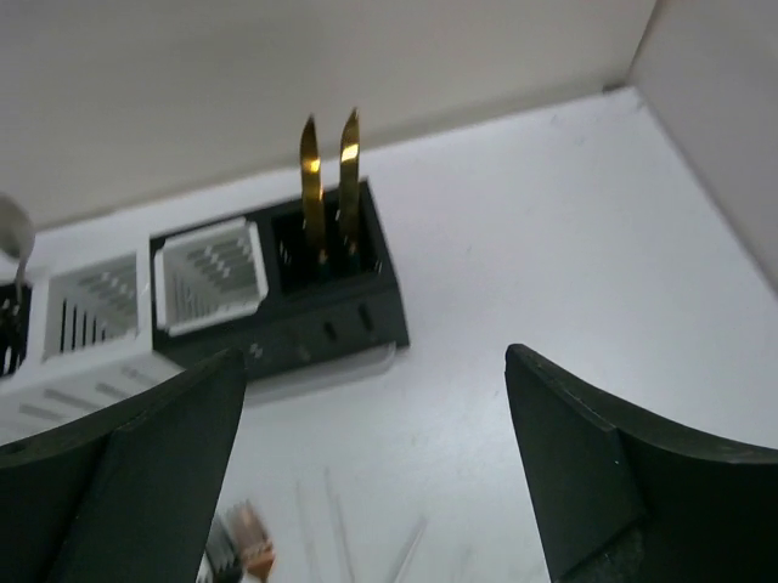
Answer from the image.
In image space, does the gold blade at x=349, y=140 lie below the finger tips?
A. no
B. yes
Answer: A
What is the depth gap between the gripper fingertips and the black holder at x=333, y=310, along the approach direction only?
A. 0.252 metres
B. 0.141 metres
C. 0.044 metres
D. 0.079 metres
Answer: B
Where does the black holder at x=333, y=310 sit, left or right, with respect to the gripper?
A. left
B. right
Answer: A
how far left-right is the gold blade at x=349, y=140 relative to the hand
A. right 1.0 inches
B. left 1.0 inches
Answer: B
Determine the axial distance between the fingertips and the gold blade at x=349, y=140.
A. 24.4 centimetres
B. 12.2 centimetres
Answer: A
